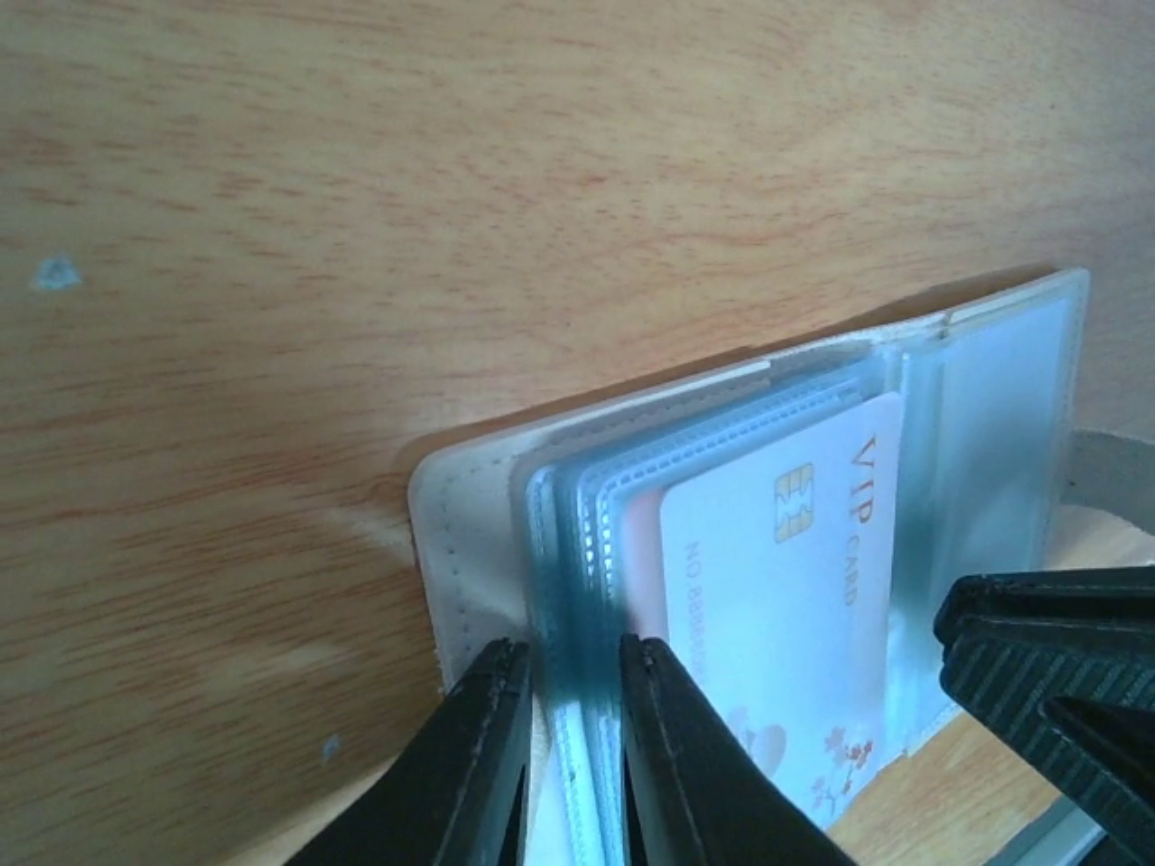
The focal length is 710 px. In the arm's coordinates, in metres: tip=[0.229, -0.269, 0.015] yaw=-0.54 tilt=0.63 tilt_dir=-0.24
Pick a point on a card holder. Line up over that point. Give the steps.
Card holder: pixel (518, 509)
Going straight down, the gripper lands at: (575, 677)
Offset right in the image: about -0.006 m
Offset up in the image: about 0.024 m
Image right, in the arm's axes = (cos(yaw), sin(yaw)) = (cos(-0.54), sin(-0.54)) = (0.858, -0.514)
Image up, in the arm's axes = (-sin(yaw), cos(yaw)) = (0.514, 0.858)
Move = offset right * image right + offset up * image up = -0.006 * (0.858, -0.514) + 0.024 * (0.514, 0.858) = (0.007, 0.024) m
Target = tip + move = (0.229, -0.269) + (0.007, 0.024) = (0.236, -0.245) m
Distance to move = sqrt(0.007^2 + 0.024^2) = 0.025 m
Lined up to begin with (within 0.02 m)? 0.025 >= 0.02, so no
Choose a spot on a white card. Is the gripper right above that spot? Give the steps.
White card: pixel (780, 536)
Going straight down, the gripper lands at: (575, 677)
Offset right in the image: about 0.034 m
Offset up in the image: about 0.013 m
Image right, in the arm's axes = (cos(yaw), sin(yaw)) = (cos(-0.54), sin(-0.54)) = (0.858, -0.514)
Image up, in the arm's axes = (-sin(yaw), cos(yaw)) = (0.514, 0.858)
Move = offset right * image right + offset up * image up = 0.034 * (0.858, -0.514) + 0.013 * (0.514, 0.858) = (0.036, -0.006) m
Target = tip + move = (0.229, -0.269) + (0.036, -0.006) = (0.265, -0.275) m
Distance to move = sqrt(0.036^2 + (-0.006)^2) = 0.036 m
Lined up (within 0.02 m)? 0.036 >= 0.02, so no
